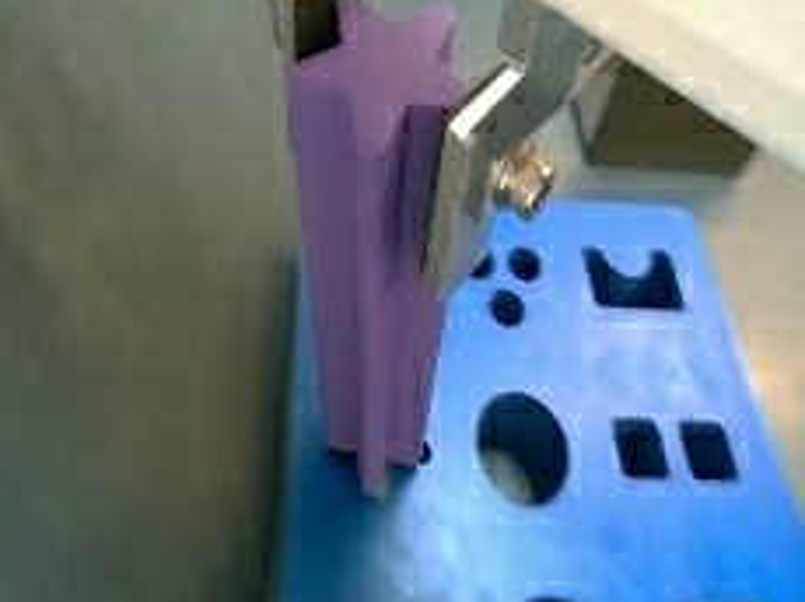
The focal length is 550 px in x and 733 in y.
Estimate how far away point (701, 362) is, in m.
0.276
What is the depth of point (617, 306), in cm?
31.5
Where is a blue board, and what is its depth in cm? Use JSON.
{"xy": [607, 554], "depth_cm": 23.2}
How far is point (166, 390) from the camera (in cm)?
24.6
